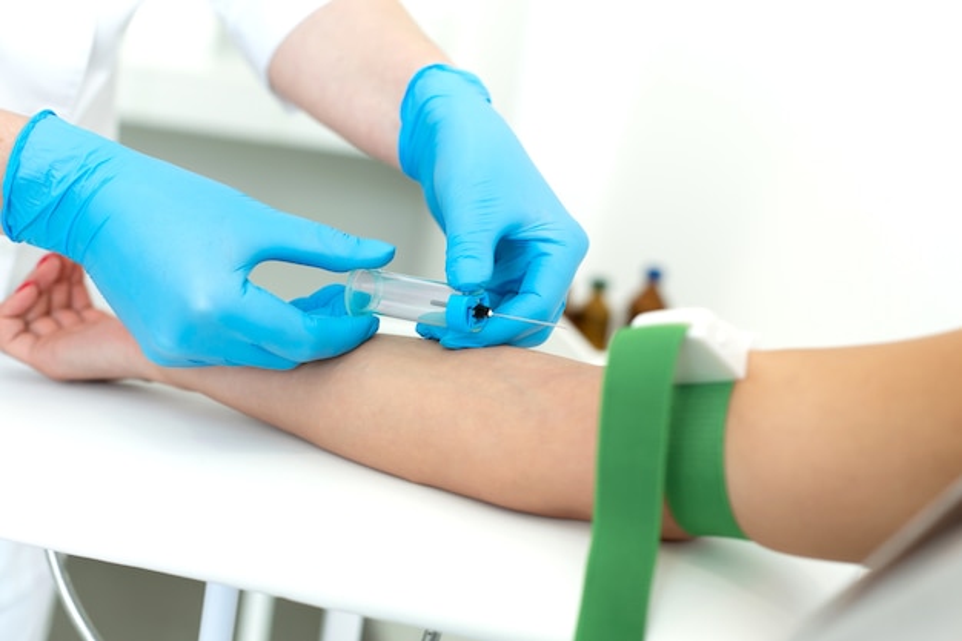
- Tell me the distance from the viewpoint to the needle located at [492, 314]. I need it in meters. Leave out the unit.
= 0.693
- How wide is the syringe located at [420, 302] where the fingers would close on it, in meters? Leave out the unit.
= 0.018
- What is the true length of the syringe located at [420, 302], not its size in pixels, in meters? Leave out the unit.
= 0.091
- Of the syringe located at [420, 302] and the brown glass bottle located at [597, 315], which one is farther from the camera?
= brown glass bottle
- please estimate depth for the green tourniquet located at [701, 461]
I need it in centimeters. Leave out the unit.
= 57.8
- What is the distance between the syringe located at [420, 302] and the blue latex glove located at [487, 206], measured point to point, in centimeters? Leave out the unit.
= 6.2
